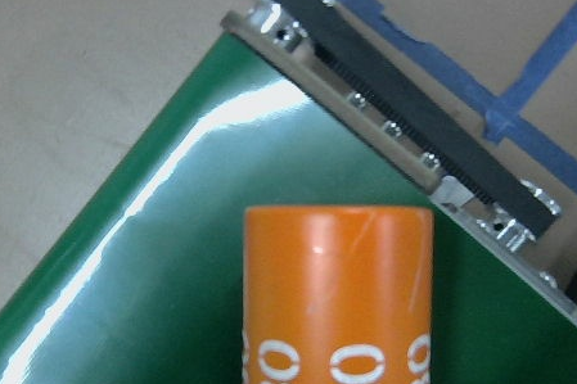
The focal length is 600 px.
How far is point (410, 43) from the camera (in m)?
0.240
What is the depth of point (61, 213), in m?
0.260
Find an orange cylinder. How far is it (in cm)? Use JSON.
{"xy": [337, 276], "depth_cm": 12.9}
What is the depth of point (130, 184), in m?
0.178
